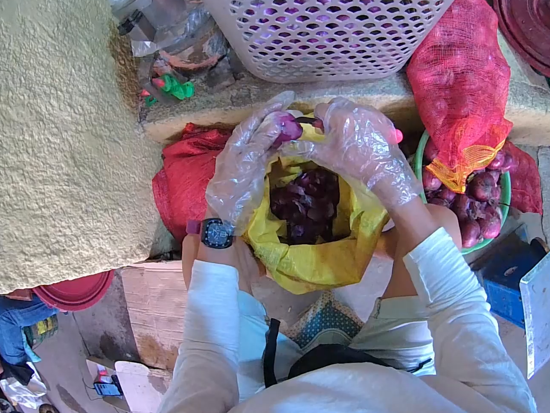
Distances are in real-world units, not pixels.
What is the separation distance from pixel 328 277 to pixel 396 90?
41.8 centimetres

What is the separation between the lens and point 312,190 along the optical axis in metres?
0.678

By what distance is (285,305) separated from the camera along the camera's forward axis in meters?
0.860

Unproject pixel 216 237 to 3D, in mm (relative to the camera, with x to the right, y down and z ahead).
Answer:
(-76, 40, 337)

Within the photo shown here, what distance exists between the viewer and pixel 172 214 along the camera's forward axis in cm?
66.4

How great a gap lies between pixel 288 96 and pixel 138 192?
0.446m

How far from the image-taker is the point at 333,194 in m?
0.674

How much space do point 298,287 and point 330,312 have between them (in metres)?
0.113

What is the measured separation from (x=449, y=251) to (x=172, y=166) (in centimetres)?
60.9

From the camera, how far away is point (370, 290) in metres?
0.800

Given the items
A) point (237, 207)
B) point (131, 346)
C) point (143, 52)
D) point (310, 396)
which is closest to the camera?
point (310, 396)

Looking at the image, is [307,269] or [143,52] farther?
[307,269]

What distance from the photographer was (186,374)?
0.259 metres

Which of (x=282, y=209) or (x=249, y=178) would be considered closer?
(x=249, y=178)

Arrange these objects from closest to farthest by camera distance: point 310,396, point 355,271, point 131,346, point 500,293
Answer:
point 310,396, point 355,271, point 500,293, point 131,346

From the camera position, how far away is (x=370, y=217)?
0.474m

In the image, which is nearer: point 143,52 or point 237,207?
point 237,207

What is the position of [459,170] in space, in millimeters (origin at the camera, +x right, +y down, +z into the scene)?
(344, -67, 403)

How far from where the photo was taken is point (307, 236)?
70.7 cm

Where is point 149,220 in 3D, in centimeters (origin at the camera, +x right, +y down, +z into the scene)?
(-32.8, 3.6, 63.1)

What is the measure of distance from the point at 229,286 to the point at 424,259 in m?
0.260

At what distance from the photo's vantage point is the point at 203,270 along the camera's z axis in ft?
1.114

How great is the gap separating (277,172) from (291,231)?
0.161 metres
